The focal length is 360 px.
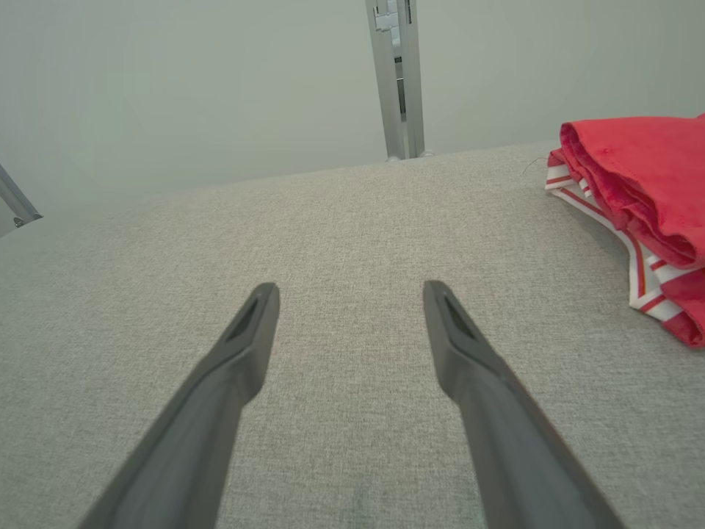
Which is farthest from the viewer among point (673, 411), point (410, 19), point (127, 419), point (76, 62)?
point (76, 62)

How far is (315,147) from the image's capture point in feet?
2.49

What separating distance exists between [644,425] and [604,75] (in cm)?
66.6

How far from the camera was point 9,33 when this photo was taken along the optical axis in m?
0.65

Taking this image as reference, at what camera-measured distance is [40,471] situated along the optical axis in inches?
7.92

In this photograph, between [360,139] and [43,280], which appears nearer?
[43,280]

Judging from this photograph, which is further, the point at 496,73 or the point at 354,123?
the point at 354,123

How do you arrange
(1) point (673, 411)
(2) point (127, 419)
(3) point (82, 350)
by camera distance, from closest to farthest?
(1) point (673, 411)
(2) point (127, 419)
(3) point (82, 350)

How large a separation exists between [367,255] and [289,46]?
539 mm

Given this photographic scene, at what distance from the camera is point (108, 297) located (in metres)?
0.31

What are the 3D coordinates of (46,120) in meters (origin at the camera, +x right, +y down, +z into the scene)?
(-0.698, -0.329, 0.770)

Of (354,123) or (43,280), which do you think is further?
(354,123)

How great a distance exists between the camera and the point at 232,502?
0.567 ft

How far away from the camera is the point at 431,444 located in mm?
176

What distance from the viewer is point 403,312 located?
236mm

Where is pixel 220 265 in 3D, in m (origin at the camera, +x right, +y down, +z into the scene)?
(-0.116, 0.001, 0.313)

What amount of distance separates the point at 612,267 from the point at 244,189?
38.5 cm

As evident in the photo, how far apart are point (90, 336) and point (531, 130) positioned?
2.470ft

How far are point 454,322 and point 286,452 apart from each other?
13.5 cm

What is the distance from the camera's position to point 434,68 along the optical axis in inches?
25.29

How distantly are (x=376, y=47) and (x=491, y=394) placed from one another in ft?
2.26

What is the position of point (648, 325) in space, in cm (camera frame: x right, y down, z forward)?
(16.3, 3.4, 20.2)

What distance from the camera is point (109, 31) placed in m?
0.65
